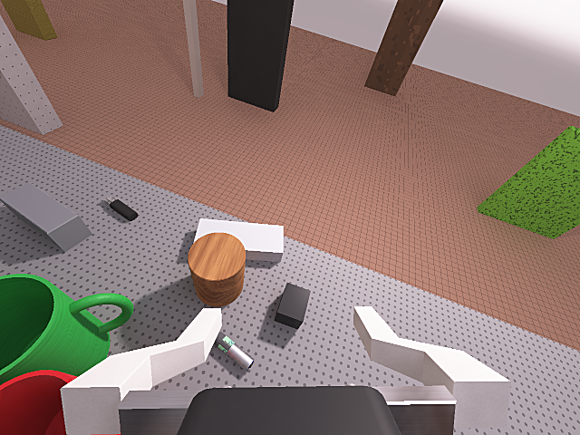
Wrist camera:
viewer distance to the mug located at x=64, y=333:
19.3 centimetres
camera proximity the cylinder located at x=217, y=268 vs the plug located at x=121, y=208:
the cylinder
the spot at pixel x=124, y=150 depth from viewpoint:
133.4 centimetres
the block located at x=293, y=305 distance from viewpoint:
29.7 centimetres
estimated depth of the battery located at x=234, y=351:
27.0 centimetres
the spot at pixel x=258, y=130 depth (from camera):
170.9 centimetres
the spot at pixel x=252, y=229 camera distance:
36.6 centimetres
